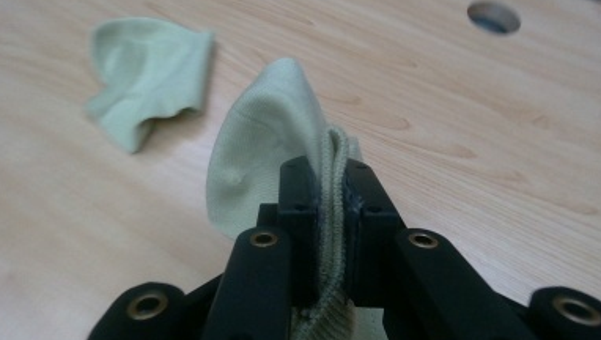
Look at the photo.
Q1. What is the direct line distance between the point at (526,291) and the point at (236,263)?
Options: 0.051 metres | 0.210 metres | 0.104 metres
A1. 0.210 metres

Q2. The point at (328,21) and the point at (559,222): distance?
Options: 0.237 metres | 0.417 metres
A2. 0.237 metres

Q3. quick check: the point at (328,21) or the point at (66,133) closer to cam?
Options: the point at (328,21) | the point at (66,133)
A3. the point at (66,133)

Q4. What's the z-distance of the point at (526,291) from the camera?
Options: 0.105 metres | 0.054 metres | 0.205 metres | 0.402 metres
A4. 0.205 metres

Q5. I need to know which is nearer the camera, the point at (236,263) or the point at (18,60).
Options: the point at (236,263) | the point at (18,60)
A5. the point at (236,263)

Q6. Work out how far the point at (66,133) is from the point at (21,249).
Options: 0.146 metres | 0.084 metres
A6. 0.084 metres

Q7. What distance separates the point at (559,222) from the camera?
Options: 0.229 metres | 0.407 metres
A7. 0.229 metres

